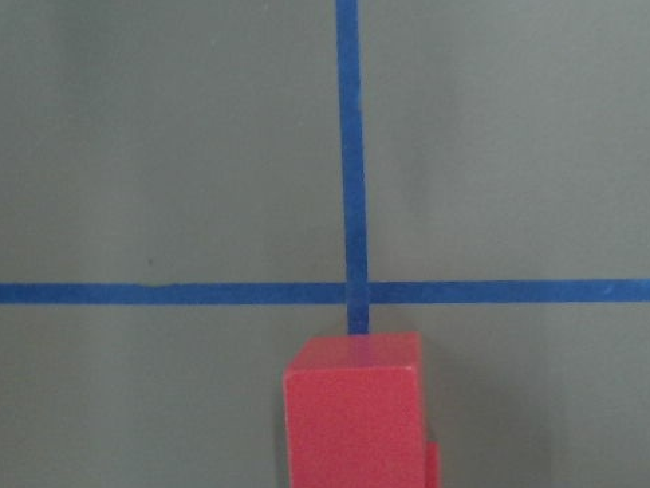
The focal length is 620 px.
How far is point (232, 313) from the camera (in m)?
0.291
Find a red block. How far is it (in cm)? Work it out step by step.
Location: (357, 437)
Edges: (287, 419), (422, 412)
Size in the image = √((422 − 287)² + (419 − 412)²) = 135 px
Physical size ≈ 5.2 cm
Depth = focal length × physical size / size in the image = 620 × 5.2 / 135 = 23.9 cm
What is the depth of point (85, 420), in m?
0.299
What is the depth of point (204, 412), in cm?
29.3
